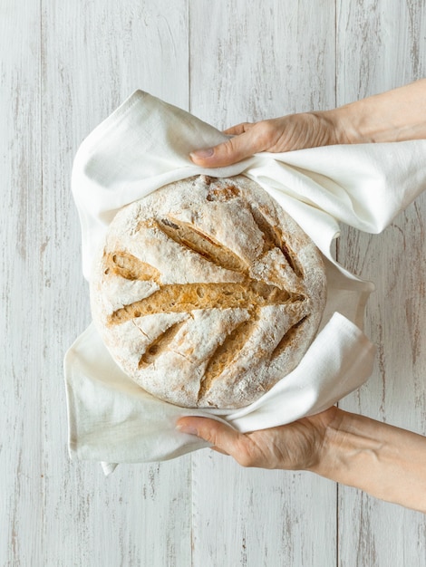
What's the range from the camera to the round sourdough loaf at (207,292), in centimeters? Leave out the unit. Answer: 83.5
Please estimate how far the spot at pixel (64,4) lies from the round sourdough loaf at (207,292). Use centimeters. Leave out the unit. Answer: 42.5
How far into the scene is the spot at pixel (64,4), counting from the camera, in centimeters? Leave out the unit. Answer: 105.2
How far does the camera sit from the spot at pixel (122,456), in centimeters? Leave out the unit. Answer: 89.1
Distance of the spot at pixel (372,463) from the lens, in centimeters? Leave out the unit. Answer: 94.0
What distance separates the spot at pixel (122,456) from the spot at pixel (372,463), in centimeters? Leave out the unit. Answer: 25.5
Depth to the spot at pixel (386,446), please. Use centimeters. Leave out the unit. Answer: 94.3
